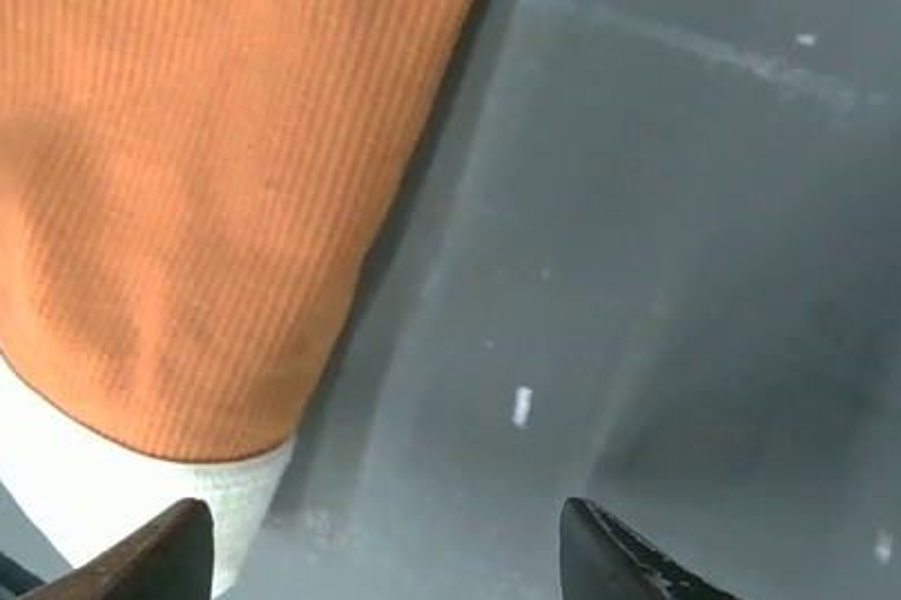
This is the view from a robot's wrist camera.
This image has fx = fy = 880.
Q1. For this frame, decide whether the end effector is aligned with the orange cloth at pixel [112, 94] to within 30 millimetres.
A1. No.

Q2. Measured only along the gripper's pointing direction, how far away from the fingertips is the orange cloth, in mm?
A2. 52

